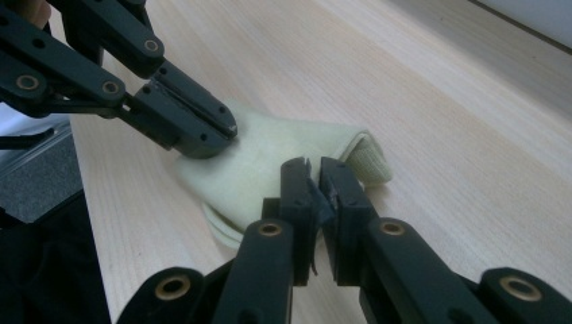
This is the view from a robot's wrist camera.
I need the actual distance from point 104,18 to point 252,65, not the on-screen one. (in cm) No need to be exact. 9 cm
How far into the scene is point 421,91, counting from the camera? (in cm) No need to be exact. 15 cm
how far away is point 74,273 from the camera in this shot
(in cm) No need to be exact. 23 cm
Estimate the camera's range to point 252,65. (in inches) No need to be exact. 7 in
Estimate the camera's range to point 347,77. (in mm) 168 mm
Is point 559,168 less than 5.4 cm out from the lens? No
